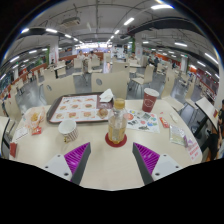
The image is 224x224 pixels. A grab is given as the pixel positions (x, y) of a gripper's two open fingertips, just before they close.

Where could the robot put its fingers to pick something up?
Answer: [[111, 107], [128, 109]]

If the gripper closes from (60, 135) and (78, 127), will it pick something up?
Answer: Yes

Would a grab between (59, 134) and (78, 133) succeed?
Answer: Yes

